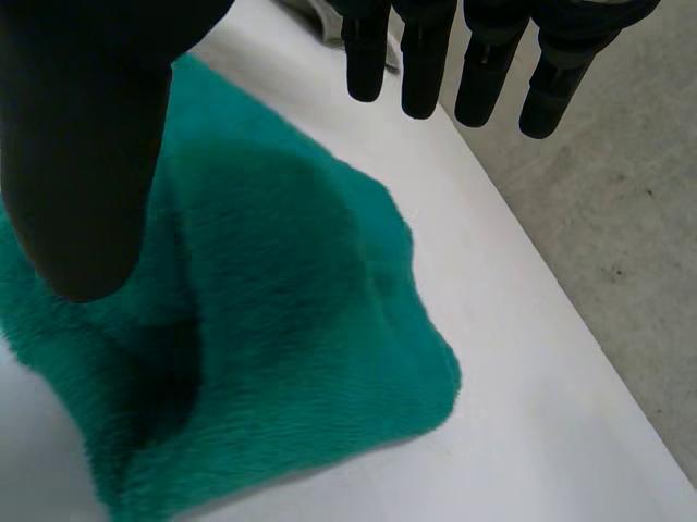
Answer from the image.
**I need to know which is nearer the camera, point 459,263 or point 640,129.**
Point 459,263.

**Which is nearer in depth, point 276,90 or point 37,449?**
Point 37,449.

**Which is nearer in depth, point 503,498 or point 669,21?**
Point 503,498.

**From the camera, how far is point 43,437?**
14.3 cm.

**what is distance between point 37,449 and point 503,498**
26.5 cm.

**Please estimate how far point 669,21 lies from point 276,90.**
55.5 cm.

